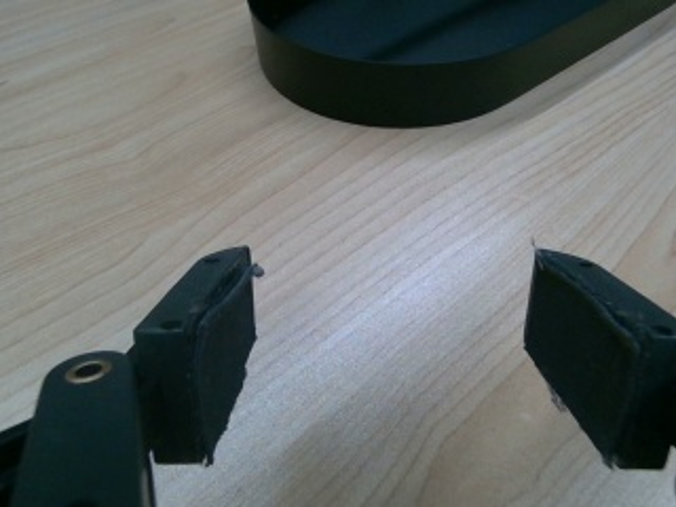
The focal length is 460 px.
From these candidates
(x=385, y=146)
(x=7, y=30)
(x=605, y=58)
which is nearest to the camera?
(x=385, y=146)

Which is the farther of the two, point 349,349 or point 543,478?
point 349,349

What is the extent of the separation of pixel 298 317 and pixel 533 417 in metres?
0.07

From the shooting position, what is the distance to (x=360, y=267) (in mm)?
157

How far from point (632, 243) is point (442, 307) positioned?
7.4 centimetres

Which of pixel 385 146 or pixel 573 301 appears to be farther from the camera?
pixel 385 146

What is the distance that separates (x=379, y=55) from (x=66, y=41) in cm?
18.1

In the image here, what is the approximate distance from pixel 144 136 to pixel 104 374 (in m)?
0.17

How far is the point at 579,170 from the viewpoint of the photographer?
182mm

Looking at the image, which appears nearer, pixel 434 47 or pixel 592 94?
pixel 592 94

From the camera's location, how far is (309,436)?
0.406 ft

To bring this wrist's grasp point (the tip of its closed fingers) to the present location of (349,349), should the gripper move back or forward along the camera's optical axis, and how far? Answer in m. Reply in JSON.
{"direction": "forward", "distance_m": 0.026}

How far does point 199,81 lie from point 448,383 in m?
0.19

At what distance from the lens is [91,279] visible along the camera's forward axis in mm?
159

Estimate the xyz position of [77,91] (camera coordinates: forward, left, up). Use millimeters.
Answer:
(232, 131, 82)

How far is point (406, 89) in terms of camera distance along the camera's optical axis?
0.19 m

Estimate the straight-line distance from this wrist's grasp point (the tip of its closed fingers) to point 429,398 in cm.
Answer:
3.9

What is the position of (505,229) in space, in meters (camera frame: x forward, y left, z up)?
(0.165, -0.061, 0.009)

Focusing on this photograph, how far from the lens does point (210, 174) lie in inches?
7.49

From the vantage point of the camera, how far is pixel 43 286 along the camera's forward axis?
15.9 cm

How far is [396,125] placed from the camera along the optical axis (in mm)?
203

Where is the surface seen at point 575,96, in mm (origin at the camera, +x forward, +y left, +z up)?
(213, -112, 74)

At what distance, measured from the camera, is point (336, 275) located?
156 mm

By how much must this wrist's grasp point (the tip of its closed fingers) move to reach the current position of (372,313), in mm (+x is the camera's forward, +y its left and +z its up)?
(33, 1, -12)

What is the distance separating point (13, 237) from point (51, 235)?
0.01m

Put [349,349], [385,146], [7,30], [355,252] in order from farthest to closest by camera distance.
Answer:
1. [7,30]
2. [385,146]
3. [355,252]
4. [349,349]

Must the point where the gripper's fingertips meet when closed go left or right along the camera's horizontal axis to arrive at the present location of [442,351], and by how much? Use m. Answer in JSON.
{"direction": "right", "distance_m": 0.020}
